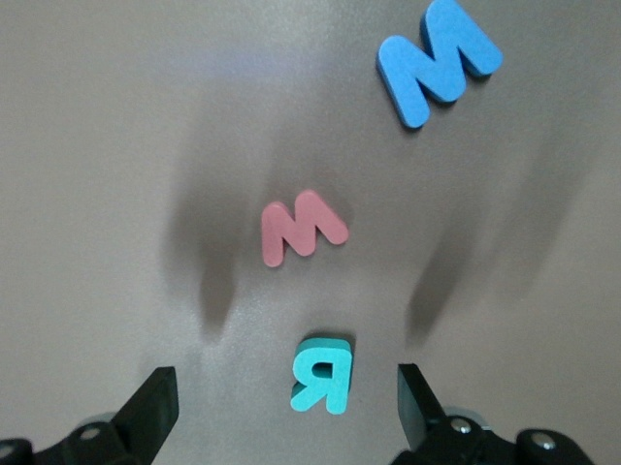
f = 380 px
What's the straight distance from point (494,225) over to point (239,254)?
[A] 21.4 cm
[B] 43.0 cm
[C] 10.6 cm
[C] 10.6 cm
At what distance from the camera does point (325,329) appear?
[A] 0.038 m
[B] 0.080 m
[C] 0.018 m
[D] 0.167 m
[D] 0.167 m
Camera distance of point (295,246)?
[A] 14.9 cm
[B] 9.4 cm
[A] 14.9 cm
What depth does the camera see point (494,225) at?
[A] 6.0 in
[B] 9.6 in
[A] 6.0 in
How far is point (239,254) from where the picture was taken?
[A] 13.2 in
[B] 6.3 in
[B] 6.3 in
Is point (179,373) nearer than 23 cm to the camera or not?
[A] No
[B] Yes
[B] Yes
